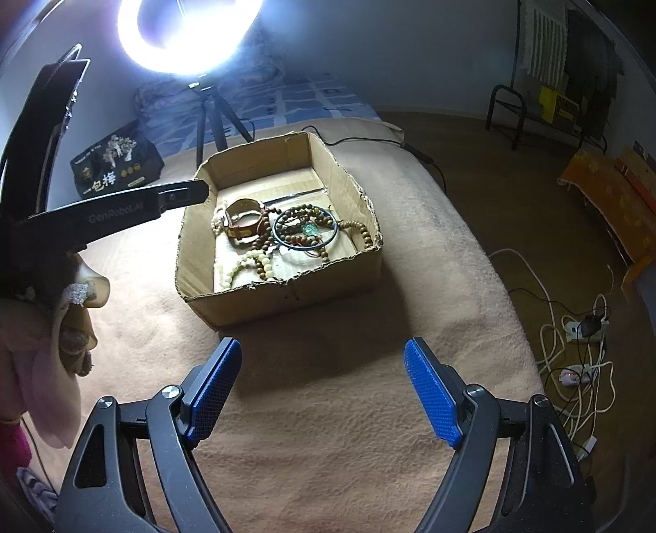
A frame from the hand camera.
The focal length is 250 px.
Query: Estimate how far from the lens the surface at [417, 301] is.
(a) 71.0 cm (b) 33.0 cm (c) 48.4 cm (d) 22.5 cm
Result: d
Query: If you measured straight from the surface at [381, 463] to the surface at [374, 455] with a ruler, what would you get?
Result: 0.9 cm
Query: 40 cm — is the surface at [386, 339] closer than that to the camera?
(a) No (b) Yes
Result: b
